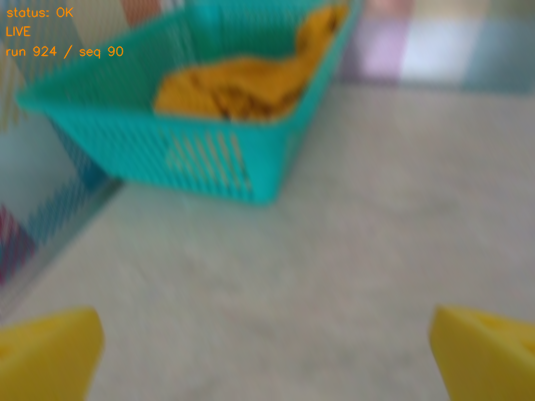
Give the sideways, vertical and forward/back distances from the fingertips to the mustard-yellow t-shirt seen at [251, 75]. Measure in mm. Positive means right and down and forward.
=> -12, -40, +307
